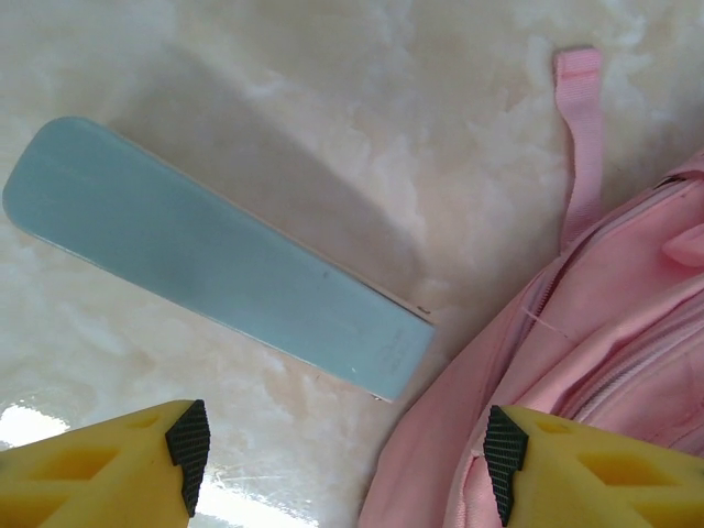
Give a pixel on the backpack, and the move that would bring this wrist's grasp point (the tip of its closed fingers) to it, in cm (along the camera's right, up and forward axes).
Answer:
(616, 330), offset (10.7, 0.9, 7.6)

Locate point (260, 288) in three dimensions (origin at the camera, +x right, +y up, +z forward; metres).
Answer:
(-0.025, -0.006, 0.128)

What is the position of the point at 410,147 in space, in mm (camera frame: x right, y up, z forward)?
(31, 55, 200)

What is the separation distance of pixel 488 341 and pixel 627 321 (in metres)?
0.056

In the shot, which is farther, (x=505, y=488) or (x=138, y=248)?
(x=138, y=248)

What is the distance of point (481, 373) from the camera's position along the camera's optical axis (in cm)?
19.5

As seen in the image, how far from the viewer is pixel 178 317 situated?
0.180 m

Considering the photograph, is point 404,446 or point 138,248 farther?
point 404,446

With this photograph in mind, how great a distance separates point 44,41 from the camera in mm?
157

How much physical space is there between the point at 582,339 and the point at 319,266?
0.119m

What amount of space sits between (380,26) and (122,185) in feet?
0.448

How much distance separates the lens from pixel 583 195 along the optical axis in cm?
22.9

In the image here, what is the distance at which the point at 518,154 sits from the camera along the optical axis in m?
0.216

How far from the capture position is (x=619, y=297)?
182 mm

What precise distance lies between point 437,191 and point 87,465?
6.87 inches

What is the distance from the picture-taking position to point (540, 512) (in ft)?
0.232

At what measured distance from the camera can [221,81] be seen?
17.5 centimetres

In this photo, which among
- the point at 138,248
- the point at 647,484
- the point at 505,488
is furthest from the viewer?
the point at 138,248
